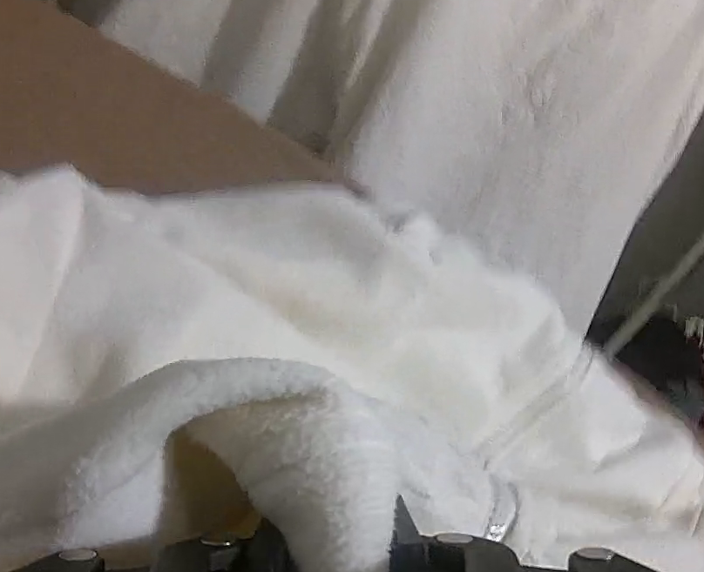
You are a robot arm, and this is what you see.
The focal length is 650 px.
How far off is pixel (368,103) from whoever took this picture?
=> Approximately 29.9 in.
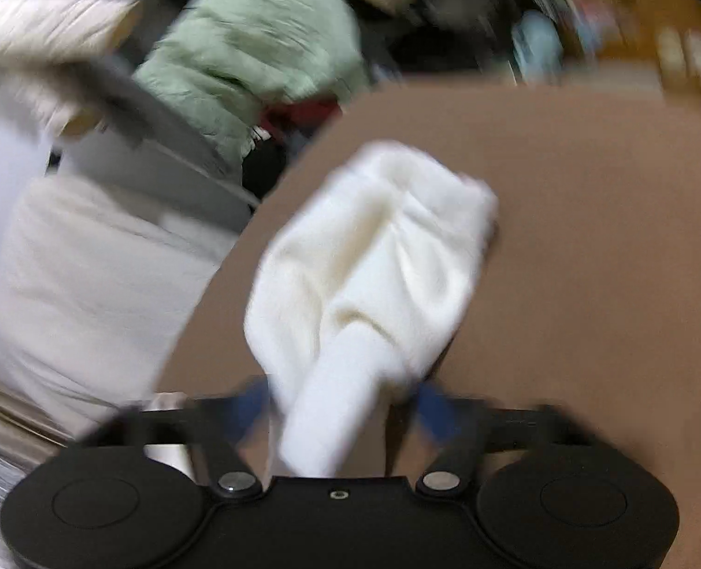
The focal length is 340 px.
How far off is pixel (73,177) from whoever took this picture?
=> Approximately 25.8 in.
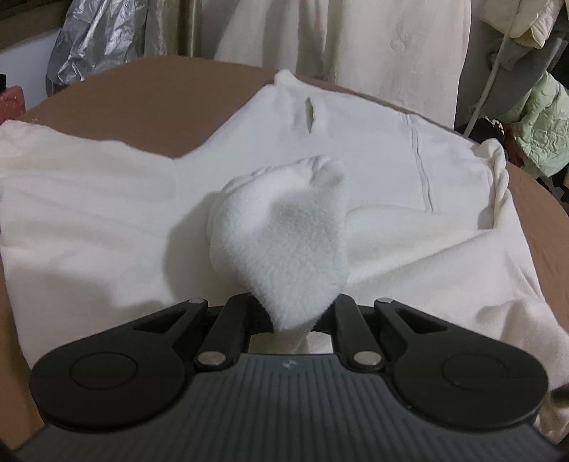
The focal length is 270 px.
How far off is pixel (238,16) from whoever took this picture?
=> Approximately 25.1 in.
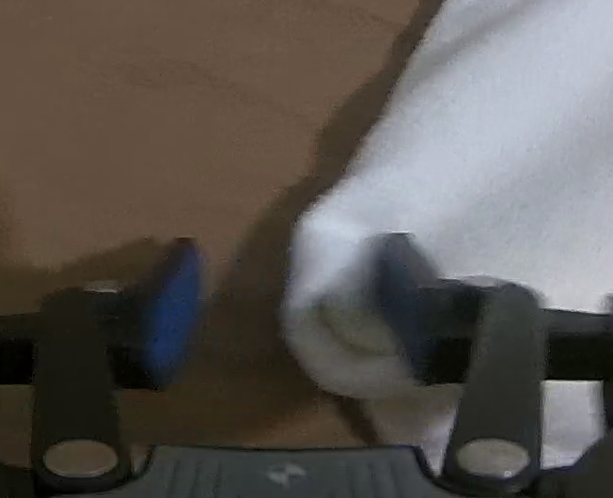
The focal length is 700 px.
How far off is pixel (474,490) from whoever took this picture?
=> Approximately 2.7 in.
